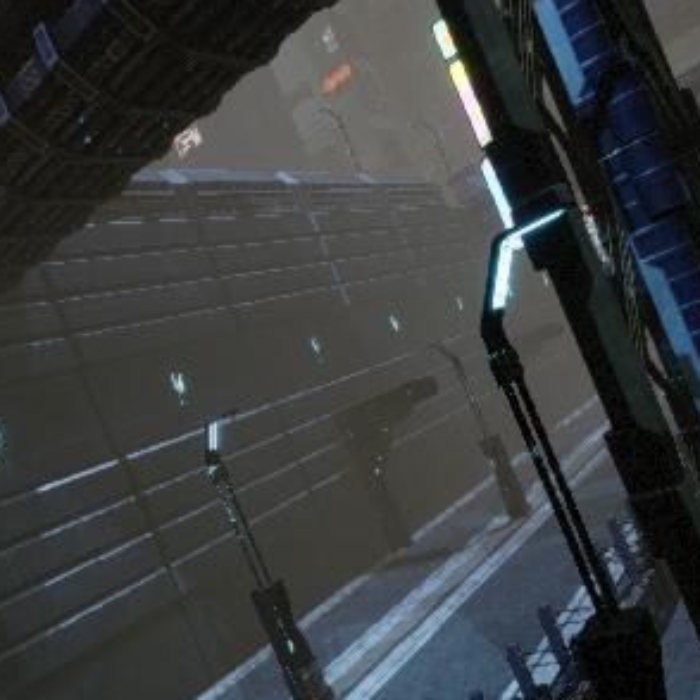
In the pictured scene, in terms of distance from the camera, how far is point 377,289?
3000cm

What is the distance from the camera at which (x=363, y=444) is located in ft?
79.9

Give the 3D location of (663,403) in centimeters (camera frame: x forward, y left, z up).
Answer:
(3255, -1281, -247)

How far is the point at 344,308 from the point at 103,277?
1038 cm

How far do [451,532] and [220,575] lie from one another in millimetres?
8284

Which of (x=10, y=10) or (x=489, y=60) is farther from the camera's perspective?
(x=10, y=10)

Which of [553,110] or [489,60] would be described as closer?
[489,60]

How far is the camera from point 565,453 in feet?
98.3

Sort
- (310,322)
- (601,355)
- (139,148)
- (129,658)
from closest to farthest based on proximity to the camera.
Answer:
1. (601,355)
2. (139,148)
3. (129,658)
4. (310,322)

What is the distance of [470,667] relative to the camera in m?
12.6

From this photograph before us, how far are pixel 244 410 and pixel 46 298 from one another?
661 centimetres

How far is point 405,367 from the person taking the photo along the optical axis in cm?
2951

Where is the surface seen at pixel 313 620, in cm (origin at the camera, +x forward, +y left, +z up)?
(1976, 102, -737)

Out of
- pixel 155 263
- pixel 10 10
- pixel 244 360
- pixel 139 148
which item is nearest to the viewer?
pixel 10 10

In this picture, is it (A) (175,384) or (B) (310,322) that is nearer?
(A) (175,384)

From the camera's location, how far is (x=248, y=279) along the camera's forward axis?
948 inches

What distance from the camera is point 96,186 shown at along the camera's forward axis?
13.4 metres

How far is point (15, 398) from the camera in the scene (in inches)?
645

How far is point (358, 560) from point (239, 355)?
7382 millimetres

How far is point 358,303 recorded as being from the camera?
1128 inches

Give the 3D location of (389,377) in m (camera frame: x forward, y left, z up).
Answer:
(28.33, -1.35, -1.19)

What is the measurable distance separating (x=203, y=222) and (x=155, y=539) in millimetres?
10101

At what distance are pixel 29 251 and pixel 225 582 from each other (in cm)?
942
